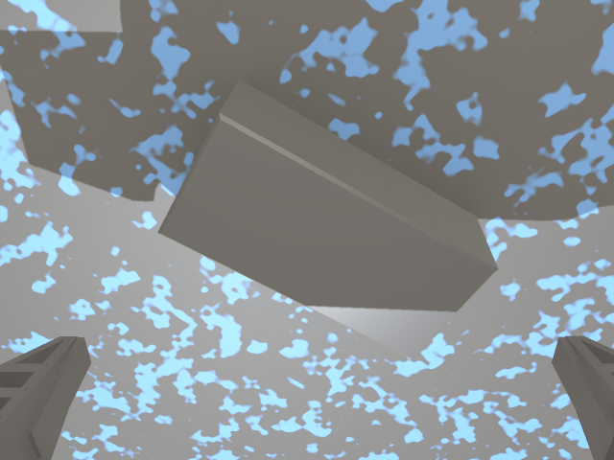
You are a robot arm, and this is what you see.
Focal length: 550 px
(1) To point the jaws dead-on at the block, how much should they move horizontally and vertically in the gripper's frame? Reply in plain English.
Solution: Roughly 1 mm right and 20 mm up.
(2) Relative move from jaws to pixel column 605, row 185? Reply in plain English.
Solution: 64 mm right, 19 mm up and 33 mm forward, relative to the hand.
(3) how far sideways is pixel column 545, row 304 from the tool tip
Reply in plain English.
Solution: Probably 58 mm right.
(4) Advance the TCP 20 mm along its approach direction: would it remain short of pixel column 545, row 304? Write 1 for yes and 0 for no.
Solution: 1
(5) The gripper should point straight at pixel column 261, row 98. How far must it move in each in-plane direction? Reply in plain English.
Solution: 12 mm left and 39 mm up to line up with pixel column 261, row 98.
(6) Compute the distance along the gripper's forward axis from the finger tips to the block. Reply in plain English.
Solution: That'd be 13 mm.
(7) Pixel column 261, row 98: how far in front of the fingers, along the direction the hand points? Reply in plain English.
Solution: 32 mm forward.
